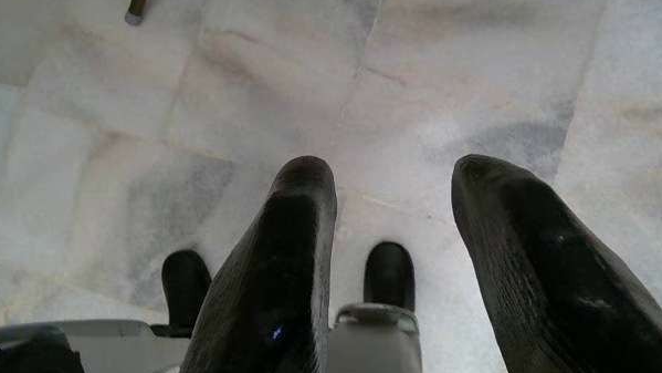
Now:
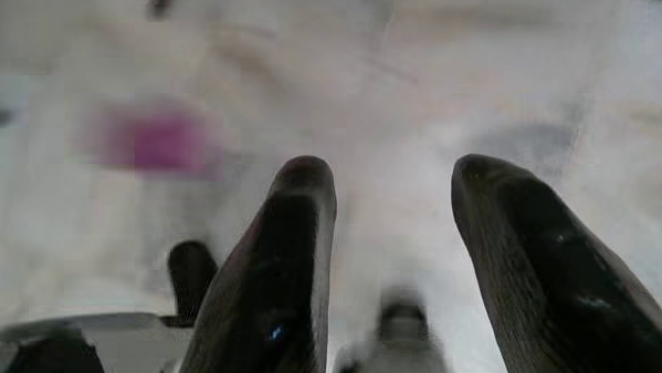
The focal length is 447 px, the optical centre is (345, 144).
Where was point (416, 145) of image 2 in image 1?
[405, 149]
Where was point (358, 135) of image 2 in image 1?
[346, 140]
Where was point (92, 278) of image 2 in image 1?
[76, 294]
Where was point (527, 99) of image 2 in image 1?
[518, 98]
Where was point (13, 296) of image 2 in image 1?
out of view
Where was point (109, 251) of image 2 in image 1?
[94, 266]
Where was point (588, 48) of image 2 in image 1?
[578, 44]
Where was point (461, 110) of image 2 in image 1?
[450, 111]
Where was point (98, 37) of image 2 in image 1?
[76, 44]
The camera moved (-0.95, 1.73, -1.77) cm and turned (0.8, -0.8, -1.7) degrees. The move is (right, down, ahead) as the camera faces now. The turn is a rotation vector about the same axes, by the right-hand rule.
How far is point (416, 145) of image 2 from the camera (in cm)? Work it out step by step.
In image 1: (405, 149)
Lens distortion: small
Corrected for the turn = (405, 149) rotated by (-0.8, 0.8, 1.7) degrees = (411, 157)
Shift in y = 157 − 145 = 12 px
Pixels from centre = 157 − 144 = 13 px
Depth = (focal length × move down − pixels from centre × move ahead) / shift = (447 × 1.73 − 13 × (-1.77)) / 12 = (773.31 − (-23.01)) / 12 = 796.32 / 12 = 66.4 cm
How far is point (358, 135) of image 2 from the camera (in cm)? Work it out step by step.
In image 1: (346, 140)
Lens distortion: small
Corrected for the turn = (346, 140) rotated by (-0.8, 0.8, 1.7) degrees = (352, 146)
Shift in y = 146 − 135 = 11 px
Pixels from centre = 146 − 144 = 2 px
Depth = (focal length × move down − pixels from centre × move ahead) / shift = (447 × 1.73 − 2 × (-1.77)) / 11 = (773.31 − (-3.54)) / 11 = 776.85 / 11 = 70.6 cm
